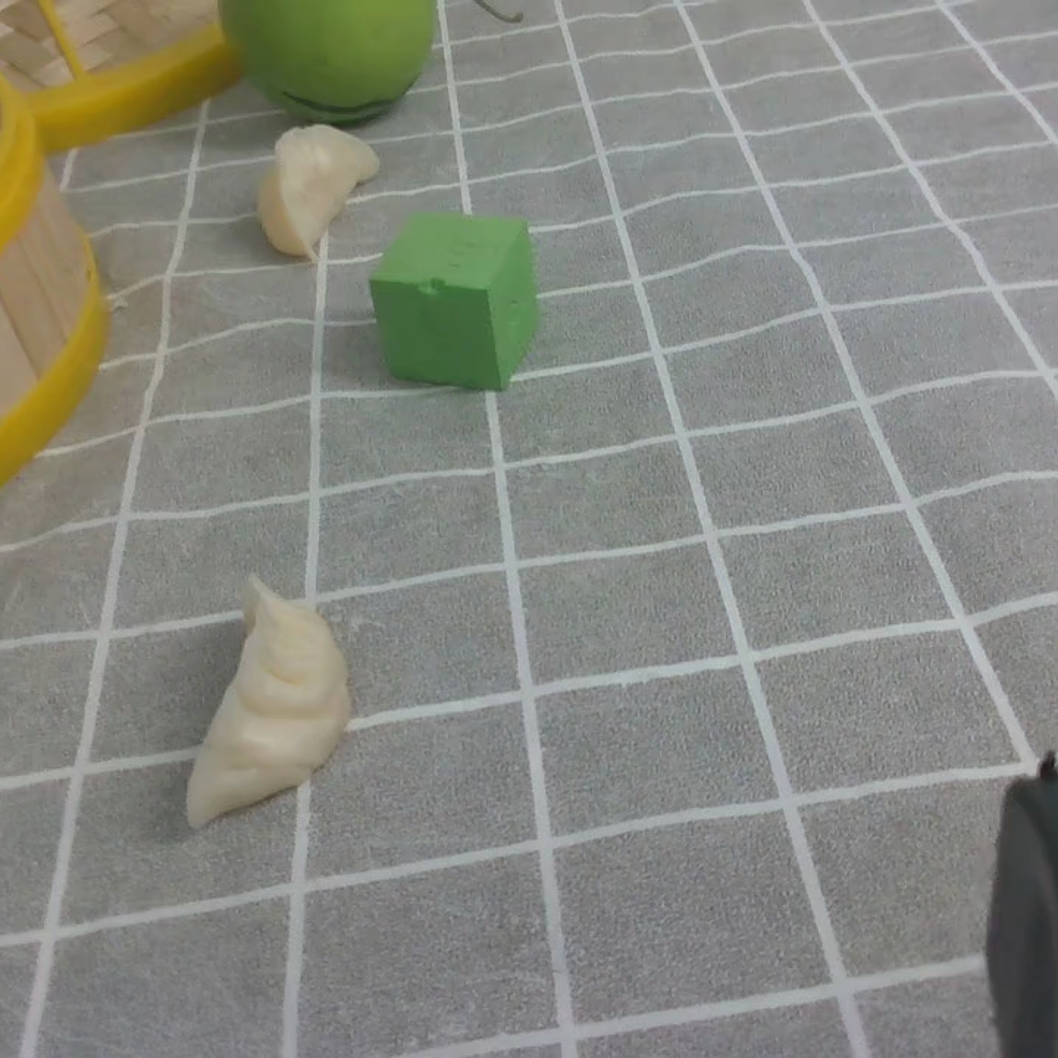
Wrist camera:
(1) How far is the green cube @ column 453, row 281 from me, looking through this camera (centimeters)? Format: JSON
Solution: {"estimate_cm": 34.6}
(2) Teleop here, how wide is the green cube @ column 453, row 281 so I can set the jaws (centimeters)? Format: JSON
Solution: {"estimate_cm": 4.5}
